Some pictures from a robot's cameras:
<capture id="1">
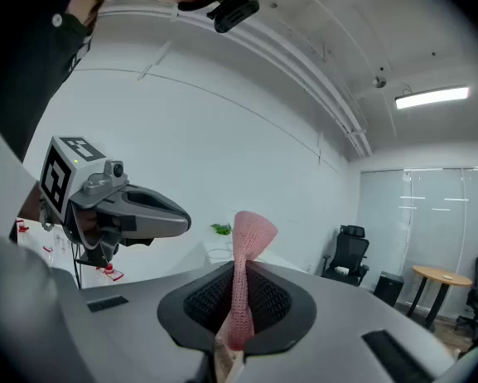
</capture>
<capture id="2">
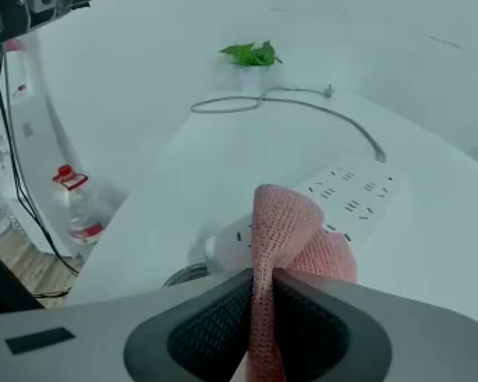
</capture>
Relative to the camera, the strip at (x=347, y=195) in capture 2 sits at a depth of 7.3 inches.
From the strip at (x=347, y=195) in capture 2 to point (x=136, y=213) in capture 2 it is 8.8 inches.
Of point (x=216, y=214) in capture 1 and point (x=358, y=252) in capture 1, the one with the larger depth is point (x=358, y=252) in capture 1.
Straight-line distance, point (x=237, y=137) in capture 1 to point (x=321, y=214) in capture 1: 69.2 inches.
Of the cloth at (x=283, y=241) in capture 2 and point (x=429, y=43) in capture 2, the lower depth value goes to the cloth at (x=283, y=241) in capture 2.
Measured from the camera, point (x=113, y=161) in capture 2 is 39.8 inches away.
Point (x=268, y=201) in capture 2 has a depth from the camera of 4.8 inches.
